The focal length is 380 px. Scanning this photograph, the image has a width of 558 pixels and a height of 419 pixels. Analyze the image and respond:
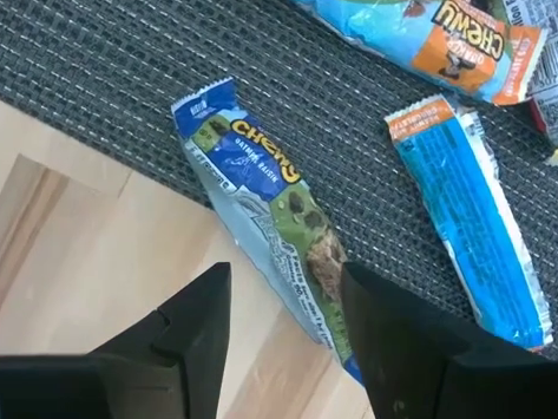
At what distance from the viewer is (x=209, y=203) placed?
0.549 feet

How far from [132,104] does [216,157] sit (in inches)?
1.99

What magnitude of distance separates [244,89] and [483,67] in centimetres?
9.7

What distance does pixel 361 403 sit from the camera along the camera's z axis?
197 millimetres

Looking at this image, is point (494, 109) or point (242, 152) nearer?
point (242, 152)

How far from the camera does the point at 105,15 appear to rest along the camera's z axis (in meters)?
0.150

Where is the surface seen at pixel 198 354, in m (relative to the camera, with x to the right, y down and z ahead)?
(-0.014, 0.026, 0.068)

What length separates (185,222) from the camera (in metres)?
0.167

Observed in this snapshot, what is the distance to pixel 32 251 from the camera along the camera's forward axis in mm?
155

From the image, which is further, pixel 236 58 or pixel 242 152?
pixel 236 58

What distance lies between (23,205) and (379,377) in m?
0.150

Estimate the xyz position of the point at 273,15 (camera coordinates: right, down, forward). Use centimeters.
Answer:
(-0.3, -8.2, 16.3)

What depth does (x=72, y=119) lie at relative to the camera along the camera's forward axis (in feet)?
0.499

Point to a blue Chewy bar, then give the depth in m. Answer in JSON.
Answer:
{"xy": [267, 197], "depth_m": 0.143}

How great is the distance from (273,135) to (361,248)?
67mm

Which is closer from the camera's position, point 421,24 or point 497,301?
point 421,24

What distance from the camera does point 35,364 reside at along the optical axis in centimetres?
3.4

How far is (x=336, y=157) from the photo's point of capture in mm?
177
